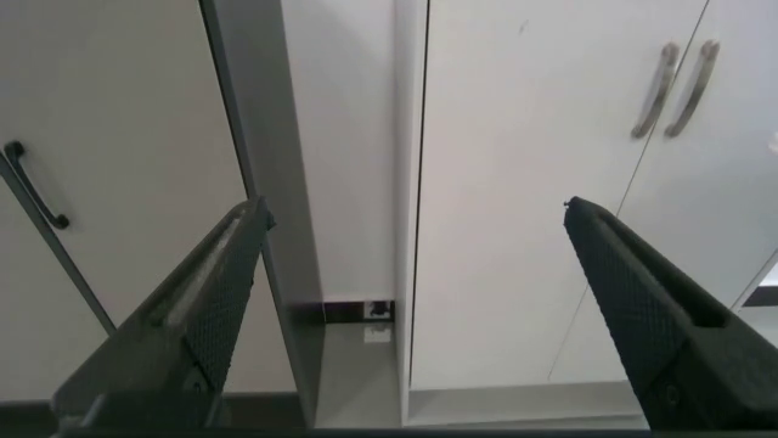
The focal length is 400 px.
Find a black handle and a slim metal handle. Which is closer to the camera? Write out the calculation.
Black handle: at (63, 224), depth ≈ 44.0 cm
Slim metal handle: at (669, 62), depth ≈ 36.1 cm
Comparison: 36.1 < 44.0
Closer: slim metal handle
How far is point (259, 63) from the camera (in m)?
0.442
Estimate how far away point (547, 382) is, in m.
0.713
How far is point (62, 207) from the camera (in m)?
0.434
